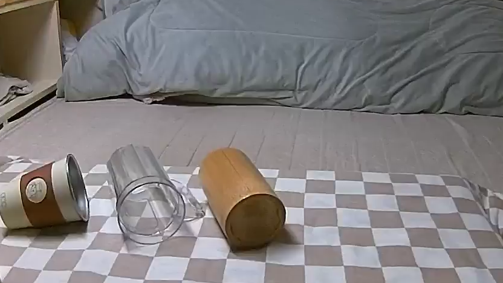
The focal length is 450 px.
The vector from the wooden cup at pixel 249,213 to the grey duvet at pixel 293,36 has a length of 0.837 meters.
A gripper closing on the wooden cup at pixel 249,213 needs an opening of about 0.069 meters.
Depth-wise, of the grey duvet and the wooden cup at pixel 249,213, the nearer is the wooden cup.
